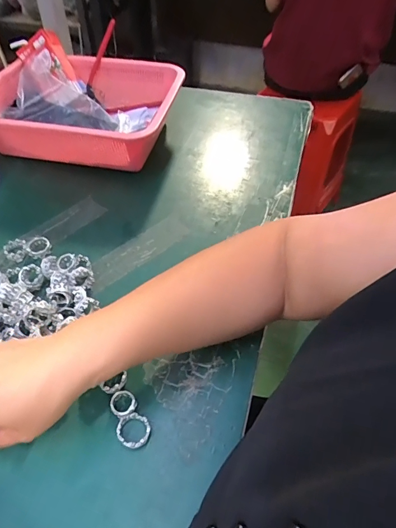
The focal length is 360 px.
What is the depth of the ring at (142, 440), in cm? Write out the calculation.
Endpoints: (133, 412), (133, 449)
True span ~ 3.3 cm
Apparent span = 449 - 412 = 37 px
Distance = focal length * true span / apparent span = 360 * 3.3 / 37 = 32.1 cm
